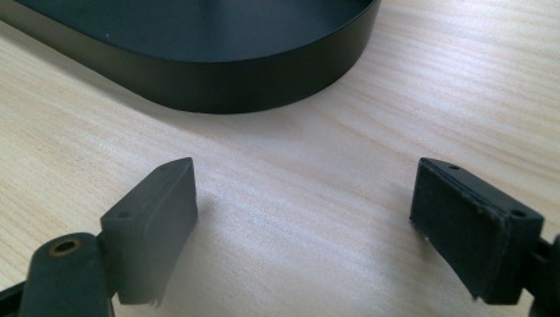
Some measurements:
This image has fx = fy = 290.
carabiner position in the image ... can't see any carabiner
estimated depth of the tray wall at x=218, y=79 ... 10.6 centimeters
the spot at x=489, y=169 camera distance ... 10.8 centimeters
